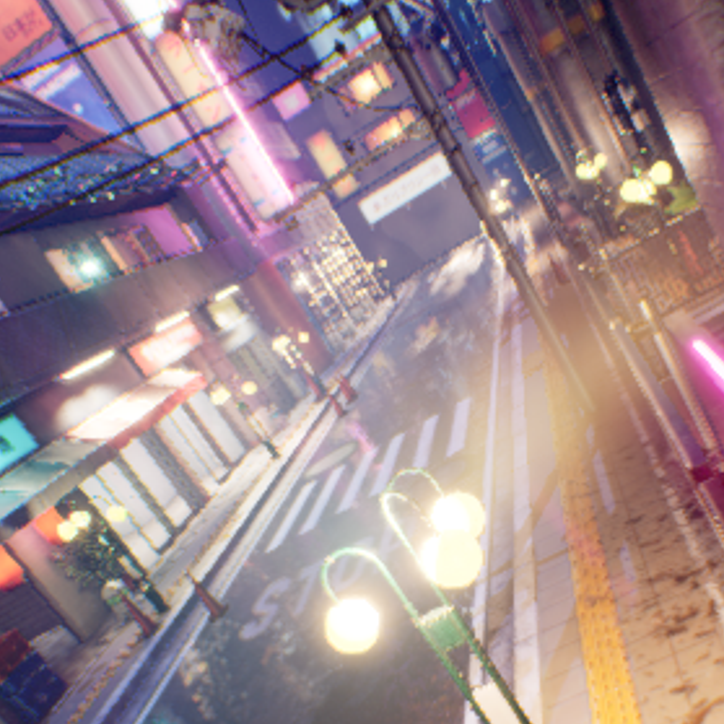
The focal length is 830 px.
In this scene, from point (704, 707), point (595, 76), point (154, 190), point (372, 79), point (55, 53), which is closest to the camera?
point (704, 707)

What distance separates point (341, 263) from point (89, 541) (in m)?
29.2

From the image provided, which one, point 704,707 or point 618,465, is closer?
point 704,707

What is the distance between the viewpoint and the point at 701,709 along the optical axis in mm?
4686

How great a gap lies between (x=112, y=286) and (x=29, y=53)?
16.0 m

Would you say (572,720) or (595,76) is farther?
(595,76)

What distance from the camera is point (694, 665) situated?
16.8 ft

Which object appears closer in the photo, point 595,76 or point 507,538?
point 507,538

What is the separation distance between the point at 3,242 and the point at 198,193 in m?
9.16

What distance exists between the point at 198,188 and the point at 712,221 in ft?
66.4

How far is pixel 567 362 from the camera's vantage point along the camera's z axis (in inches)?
426

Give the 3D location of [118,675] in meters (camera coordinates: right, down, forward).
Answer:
(-3.60, 4.73, 12.28)

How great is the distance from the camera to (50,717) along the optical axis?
12308 millimetres

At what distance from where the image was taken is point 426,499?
12.3m

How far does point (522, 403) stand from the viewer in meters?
13.2

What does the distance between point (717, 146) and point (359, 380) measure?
63.6ft

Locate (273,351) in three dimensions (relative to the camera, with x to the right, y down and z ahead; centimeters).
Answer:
(-277, -11, 2856)

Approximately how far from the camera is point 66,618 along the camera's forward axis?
15295 mm

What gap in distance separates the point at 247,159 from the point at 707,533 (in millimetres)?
28715

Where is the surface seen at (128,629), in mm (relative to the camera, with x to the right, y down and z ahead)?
(-3995, 4702, 14393)

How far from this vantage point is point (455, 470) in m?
12.8

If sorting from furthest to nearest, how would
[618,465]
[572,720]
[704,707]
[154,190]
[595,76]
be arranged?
[154,190] → [595,76] → [618,465] → [572,720] → [704,707]

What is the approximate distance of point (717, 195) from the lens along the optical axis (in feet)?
30.6
